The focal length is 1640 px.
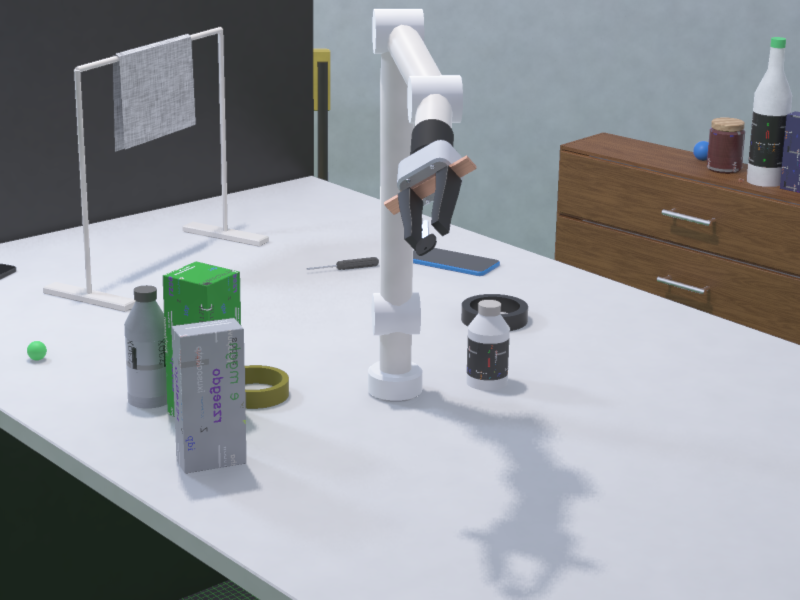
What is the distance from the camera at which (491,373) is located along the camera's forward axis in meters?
2.217

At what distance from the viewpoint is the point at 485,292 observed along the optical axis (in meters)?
2.592

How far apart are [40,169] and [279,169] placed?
0.519 meters

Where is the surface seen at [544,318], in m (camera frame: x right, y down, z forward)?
(0.219, 0.028, 2.487)

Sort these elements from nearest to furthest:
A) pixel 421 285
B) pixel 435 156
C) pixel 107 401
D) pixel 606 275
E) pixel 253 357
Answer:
pixel 435 156 → pixel 107 401 → pixel 253 357 → pixel 421 285 → pixel 606 275

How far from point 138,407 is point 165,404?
1.40 inches

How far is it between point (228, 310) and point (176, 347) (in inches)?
6.24

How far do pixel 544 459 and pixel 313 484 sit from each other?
0.292m

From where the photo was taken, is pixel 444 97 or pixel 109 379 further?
pixel 109 379

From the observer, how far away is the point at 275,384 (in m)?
2.226

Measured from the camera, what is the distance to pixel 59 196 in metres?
2.848

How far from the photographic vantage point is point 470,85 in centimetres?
484.4

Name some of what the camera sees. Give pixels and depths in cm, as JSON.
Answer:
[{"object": "phone", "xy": [456, 262], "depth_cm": 270.2}, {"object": "bottle", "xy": [488, 348], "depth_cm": 220.4}]

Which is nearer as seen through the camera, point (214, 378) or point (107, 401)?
point (214, 378)

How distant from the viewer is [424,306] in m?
2.529

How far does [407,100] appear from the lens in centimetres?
207.9

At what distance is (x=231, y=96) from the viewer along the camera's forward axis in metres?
3.035

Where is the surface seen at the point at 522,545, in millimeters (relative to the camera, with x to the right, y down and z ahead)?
(136, 273, 1820)
